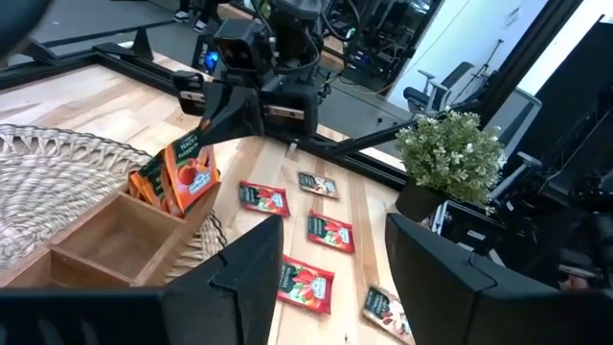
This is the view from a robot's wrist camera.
Is the x-value of the red strawberry sachet at (305, 284) larger than that of the orange tea sachet at (188, 156) in the image? -> Yes
If the orange tea sachet at (188, 156) were pushed to the right in the image, would it end up nearer the photo's centre? -> Yes
